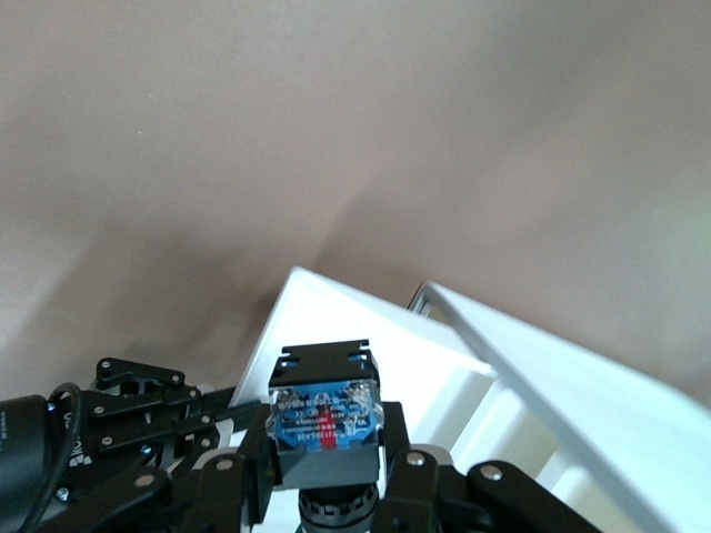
Pick the nearer of the button at pixel (322,418) and point (230,151).
the button at pixel (322,418)
Give me the depth of point (334,482). [inches]
approx. 5.4 inches
From point (42,150), how far is the button at pixel (322,418)? [inches]
approx. 12.8 inches
Please tell me whether point (298,371) or point (204,123) is farther from the camera.
point (204,123)
How far from the camera would you say point (42,150) is? [inches]
approx. 12.6 inches
How far does point (50,168) lie from the point of view of this shot? [inches]
approx. 12.8 inches
